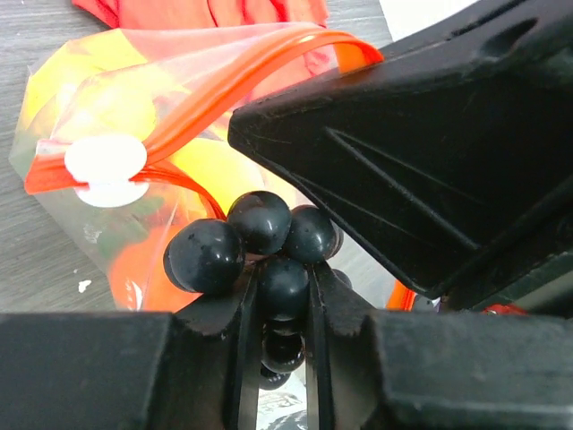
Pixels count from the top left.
Which way must the white slider move, left or right in the image, to line up with the gripper?
Right
Hey, can you tell whether the bag seen at 122,151 is left or right of the gripper in this picture?
Left
